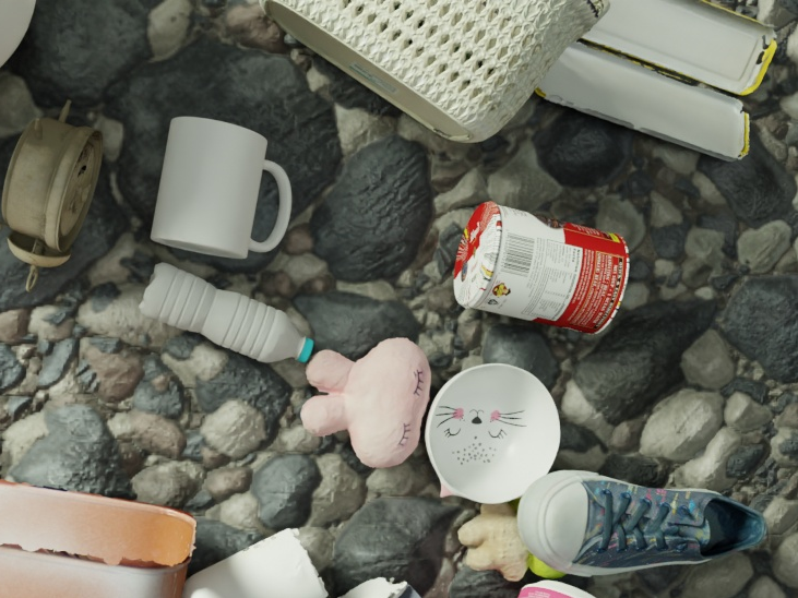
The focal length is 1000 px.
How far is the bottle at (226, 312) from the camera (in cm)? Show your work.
Edge pixels: (146, 287), (311, 354)
Real size ≈ 14.0 cm
Size in pixels = √((311 - 146)² + (354 - 287)²) = 178 px
Distance from the camera = focal length · real size / size in pixels = 1000 · 14.0 / 178 = 78.7 cm
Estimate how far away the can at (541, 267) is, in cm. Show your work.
Edge pixels: (458, 249), (625, 291)
Real size ≈ 14.1 cm
Size in pixels = √((625 - 458)² + (291 - 249)²) = 172 px
Distance from the camera = focal length · real size / size in pixels = 1000 · 14.1 / 172 = 82.0 cm
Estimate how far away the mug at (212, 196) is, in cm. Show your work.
Edge pixels: (160, 178), (292, 201)
Real size ≈ 10.3 cm
Size in pixels = √((292 - 160)² + (201 - 178)²) = 134 px
Distance from the camera = focal length · real size / size in pixels = 1000 · 10.3 / 134 = 76.9 cm
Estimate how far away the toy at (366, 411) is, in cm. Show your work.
Edge pixels: (300, 410), (427, 409)
Real size ≈ 10.3 cm
Size in pixels = √((427 - 300)² + (410 - 409)²) = 127 px
Distance from the camera = focal length · real size / size in pixels = 1000 · 10.3 / 127 = 81.1 cm
